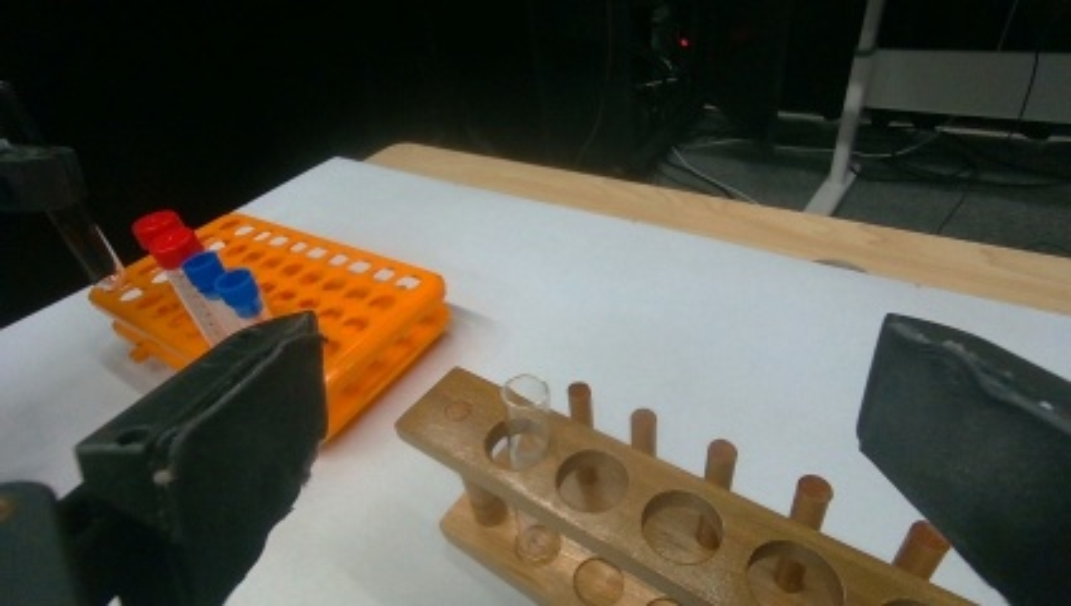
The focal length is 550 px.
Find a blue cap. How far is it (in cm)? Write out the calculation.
Location: (236, 284)
Endpoints: (224, 273), (259, 309)
Apparent span = sqrt((259 - 224)^2 + (309 - 273)^2) = 50 px
Actual span ≈ 2.2 cm
Depth = focal length * actual span / apparent span = 550 * 2.2 / 50 = 24.2 cm
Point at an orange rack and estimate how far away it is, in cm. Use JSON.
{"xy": [372, 296], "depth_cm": 33.4}
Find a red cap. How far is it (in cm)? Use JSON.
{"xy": [175, 246], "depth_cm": 25.4}
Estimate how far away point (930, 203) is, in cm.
149.7
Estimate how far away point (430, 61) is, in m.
1.598
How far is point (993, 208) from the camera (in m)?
1.444
